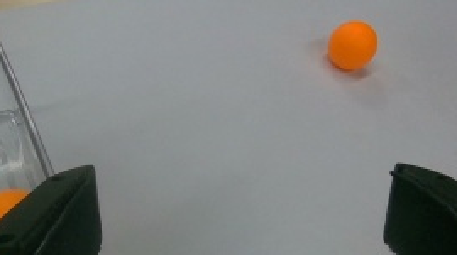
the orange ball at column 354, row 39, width 3.7 centimetres
